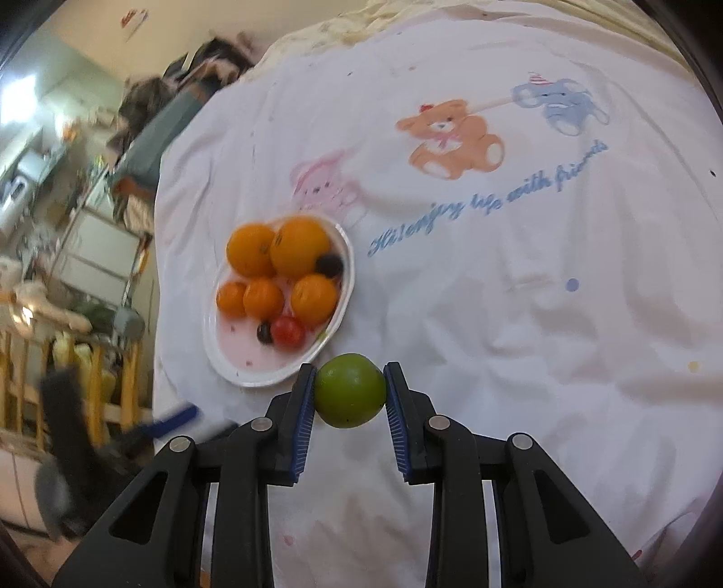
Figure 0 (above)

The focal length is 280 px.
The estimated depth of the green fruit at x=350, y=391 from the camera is 102 mm.
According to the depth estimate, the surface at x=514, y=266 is 188 mm from the camera.
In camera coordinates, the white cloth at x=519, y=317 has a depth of 177 mm.
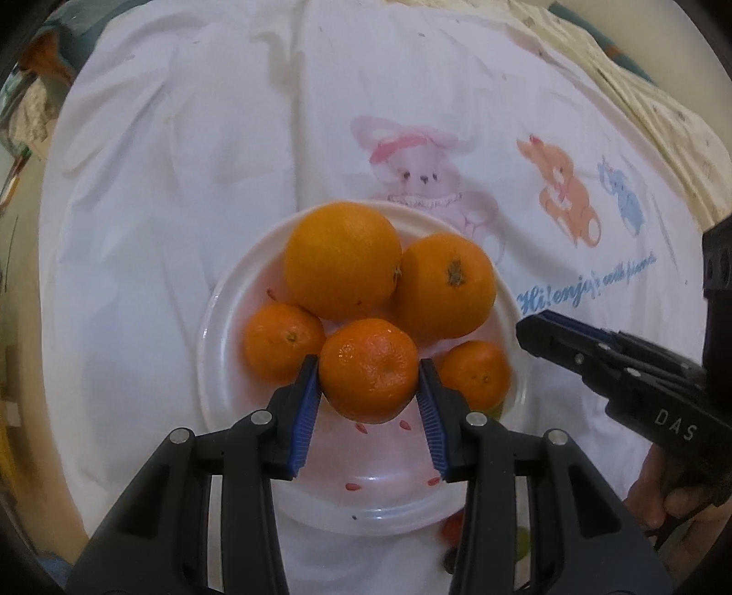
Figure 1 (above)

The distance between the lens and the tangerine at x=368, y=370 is 98 mm.
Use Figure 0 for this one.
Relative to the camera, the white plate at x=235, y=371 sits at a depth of 258 mm.
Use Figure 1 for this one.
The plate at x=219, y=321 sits 133 mm from the camera.
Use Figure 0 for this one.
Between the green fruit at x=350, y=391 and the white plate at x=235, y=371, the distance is 198 mm.
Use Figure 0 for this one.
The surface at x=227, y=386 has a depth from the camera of 275 mm.
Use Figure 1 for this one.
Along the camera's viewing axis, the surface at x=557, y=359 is 115 mm out.
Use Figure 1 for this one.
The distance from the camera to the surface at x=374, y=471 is 142 mm.
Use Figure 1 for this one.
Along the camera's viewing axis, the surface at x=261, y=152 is 176 mm out.
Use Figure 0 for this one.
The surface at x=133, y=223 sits 683 mm from the camera.
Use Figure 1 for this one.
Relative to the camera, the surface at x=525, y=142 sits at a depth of 239 mm.
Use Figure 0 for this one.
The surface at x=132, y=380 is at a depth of 1078 mm.
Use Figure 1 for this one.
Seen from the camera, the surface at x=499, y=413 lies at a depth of 155 mm.
